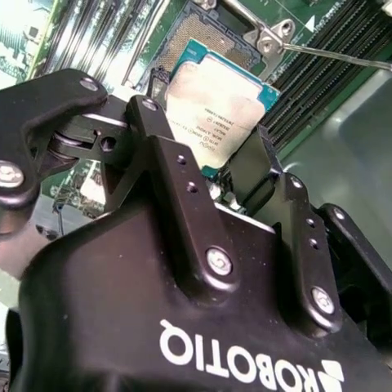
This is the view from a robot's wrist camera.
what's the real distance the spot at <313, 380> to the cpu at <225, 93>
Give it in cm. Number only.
11.0
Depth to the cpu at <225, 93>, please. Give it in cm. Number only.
14.2
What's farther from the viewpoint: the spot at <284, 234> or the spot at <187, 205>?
spot at <284, 234>
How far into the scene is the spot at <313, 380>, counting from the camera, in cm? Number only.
7.4
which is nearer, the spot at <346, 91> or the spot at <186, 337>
spot at <186, 337>
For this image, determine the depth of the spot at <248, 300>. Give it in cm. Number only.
8.1
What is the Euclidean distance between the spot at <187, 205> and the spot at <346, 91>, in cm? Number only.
16.6
